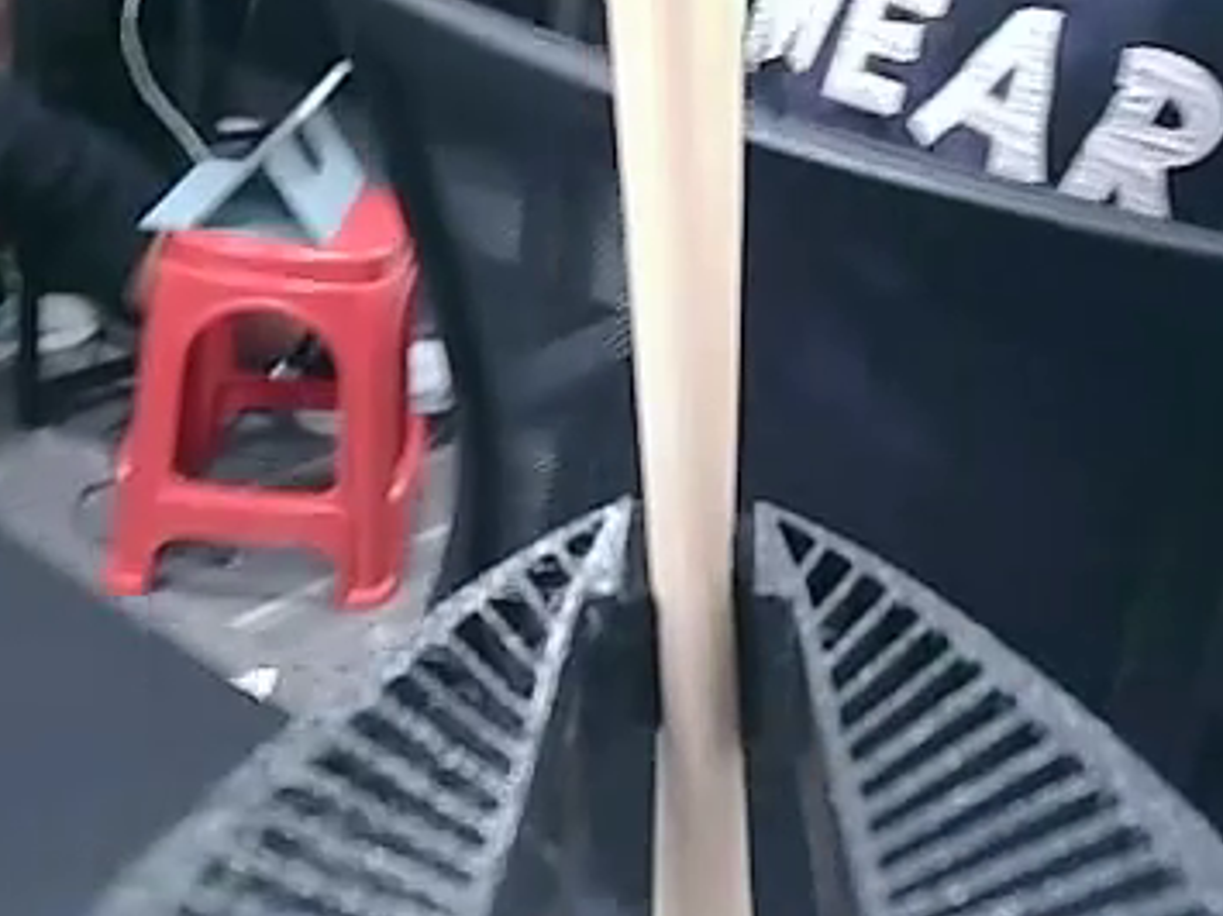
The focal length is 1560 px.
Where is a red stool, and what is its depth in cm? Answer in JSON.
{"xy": [346, 290], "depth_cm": 178.2}
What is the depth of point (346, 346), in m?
1.804
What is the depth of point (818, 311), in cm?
59.2
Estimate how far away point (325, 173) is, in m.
1.990
